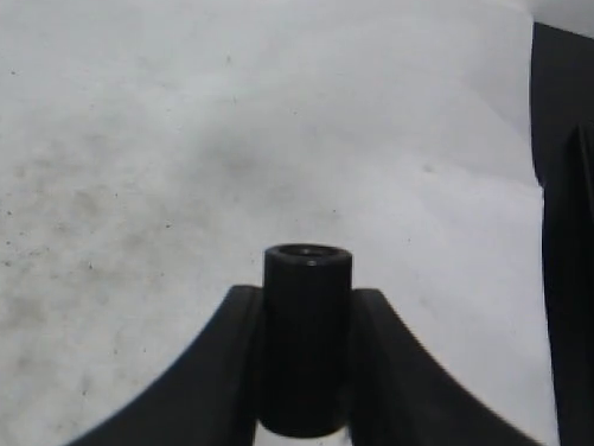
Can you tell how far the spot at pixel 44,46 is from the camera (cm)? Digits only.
43.3
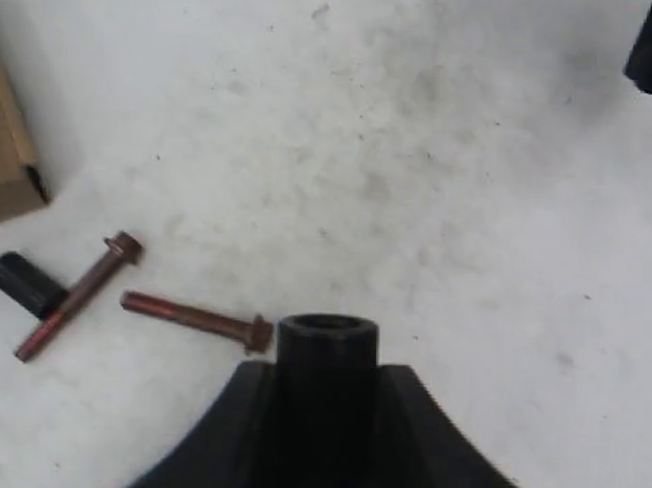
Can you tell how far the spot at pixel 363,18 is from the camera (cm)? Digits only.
43.0
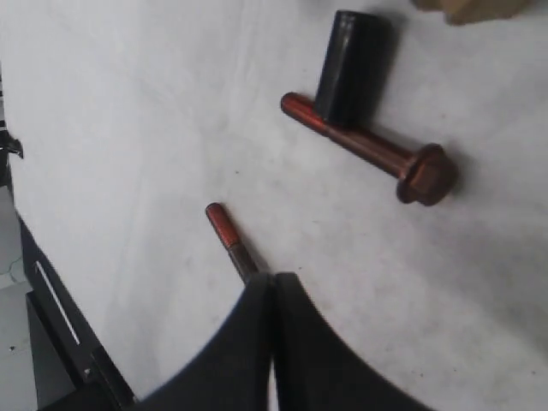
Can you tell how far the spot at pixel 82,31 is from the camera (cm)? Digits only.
31.2
